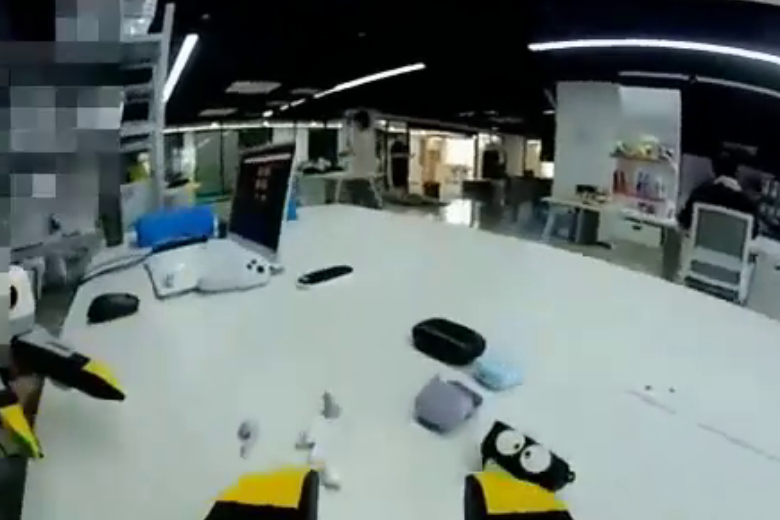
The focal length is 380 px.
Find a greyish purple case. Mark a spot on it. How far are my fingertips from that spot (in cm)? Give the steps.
Where the fingertips would meet: pixel (428, 447), depth ~ 12.8 cm
Greyish purple case: pixel (443, 402), depth ~ 31.2 cm
Ahead = object depth - fingertip depth = 31.2 - 12.8 = 18.4 cm
Right of the fingertips ~ 2.9 cm
Down from the fingertips ~ 3.8 cm
Straight-line distance = sqrt(ahead**2 + right**2 + down**2) = sqrt(18.4**2 + 2.9**2 + 3.8**2) = 19.0 cm
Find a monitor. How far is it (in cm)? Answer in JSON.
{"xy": [264, 199], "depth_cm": 75.6}
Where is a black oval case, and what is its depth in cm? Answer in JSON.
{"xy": [449, 339], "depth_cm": 42.5}
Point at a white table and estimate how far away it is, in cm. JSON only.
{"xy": [680, 468], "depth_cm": 23.6}
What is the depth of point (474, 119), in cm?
508.3
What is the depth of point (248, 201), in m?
0.83
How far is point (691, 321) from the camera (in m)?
0.53
